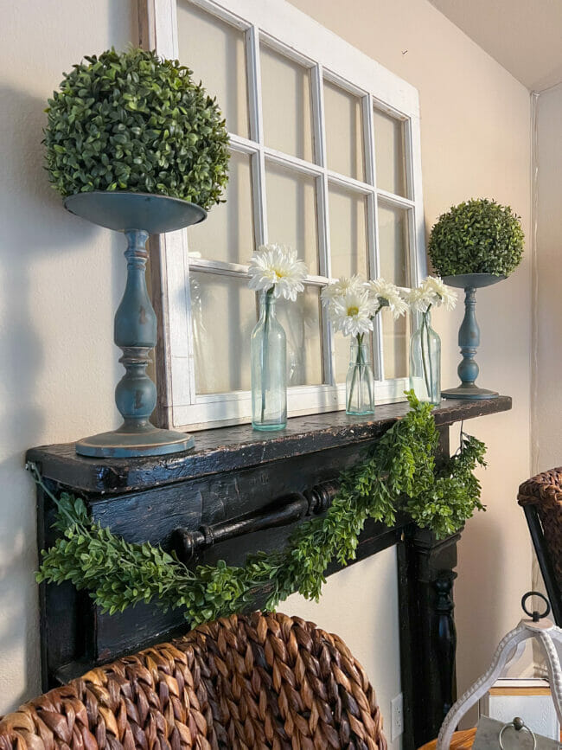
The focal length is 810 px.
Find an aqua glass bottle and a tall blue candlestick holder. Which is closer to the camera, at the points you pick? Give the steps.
Aqua glass bottle: pixel (269, 369), depth ≈ 151.5 cm
Tall blue candlestick holder: pixel (135, 318), depth ≈ 126.9 cm
Compare the depths: 126.9 < 151.5
Closer: tall blue candlestick holder
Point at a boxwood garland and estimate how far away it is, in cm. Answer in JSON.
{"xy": [307, 544], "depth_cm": 147.6}
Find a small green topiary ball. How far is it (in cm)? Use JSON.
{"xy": [136, 130], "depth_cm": 118.1}
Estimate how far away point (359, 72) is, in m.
1.926
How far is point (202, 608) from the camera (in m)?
1.348
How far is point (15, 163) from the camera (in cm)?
129.6
